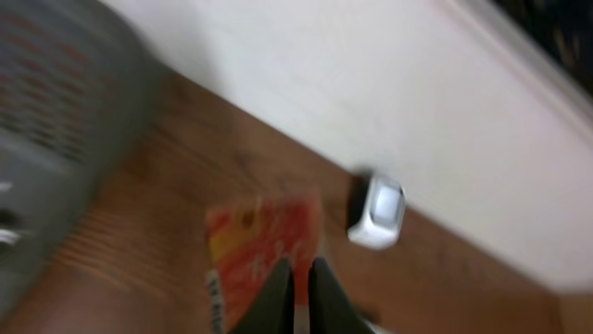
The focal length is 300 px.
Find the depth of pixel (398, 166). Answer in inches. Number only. 24.5
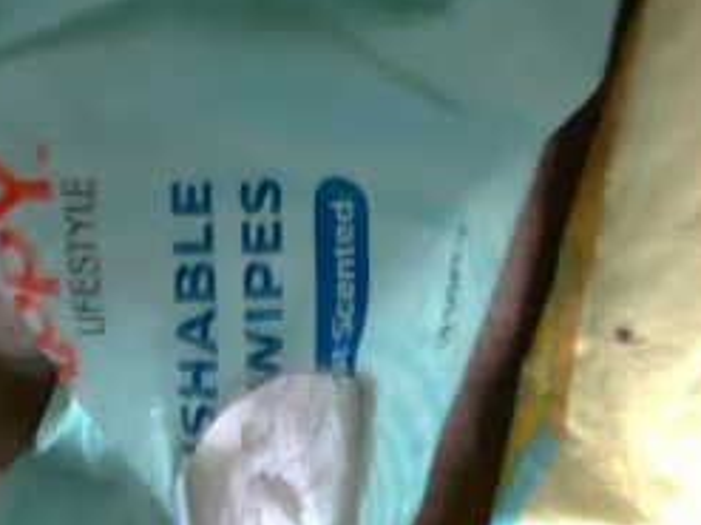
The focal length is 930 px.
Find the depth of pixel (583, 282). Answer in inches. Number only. 4.5
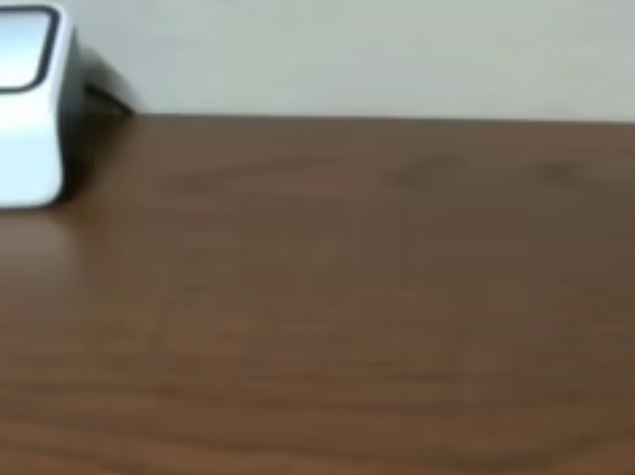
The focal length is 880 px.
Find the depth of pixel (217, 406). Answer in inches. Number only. 14.0
